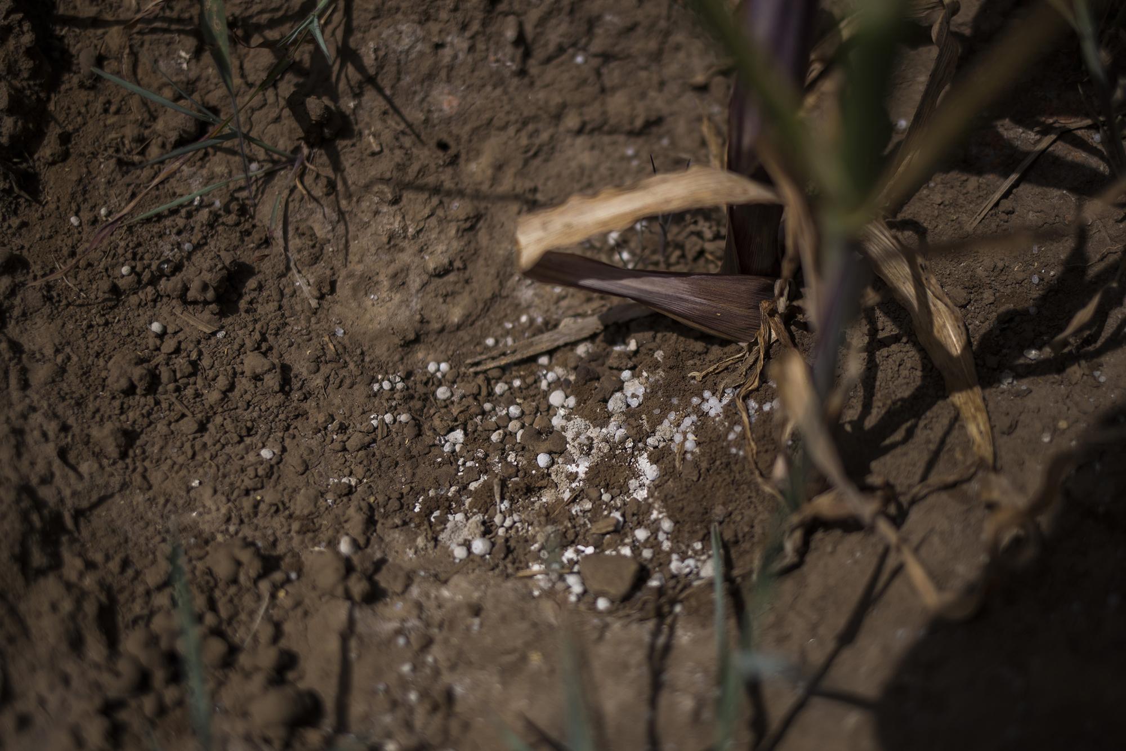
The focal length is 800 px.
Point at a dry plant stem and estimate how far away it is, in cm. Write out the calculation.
Location: (848, 491)
Edge pixels: (776, 362), (949, 617)
Apparent span = √((949 - 776)² + (617 - 362)²) = 308 px
Actual span ≈ 10.5 cm
Depth = focal length · actual span / apparent span = 800 · 10.5 / 308 = 27.3 cm
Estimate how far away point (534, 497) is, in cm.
37.6
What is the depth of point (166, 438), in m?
0.366
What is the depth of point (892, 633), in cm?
29.8
